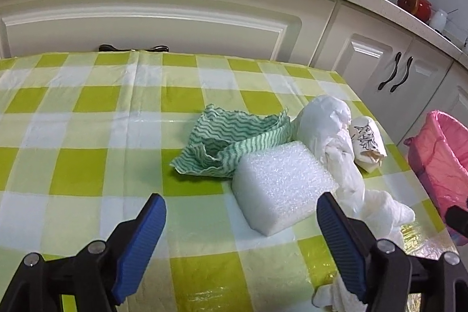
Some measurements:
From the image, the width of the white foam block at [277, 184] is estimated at 8.0 cm.
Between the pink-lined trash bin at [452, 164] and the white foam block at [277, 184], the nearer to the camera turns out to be the white foam block.
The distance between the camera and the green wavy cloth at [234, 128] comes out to 28.1 cm.
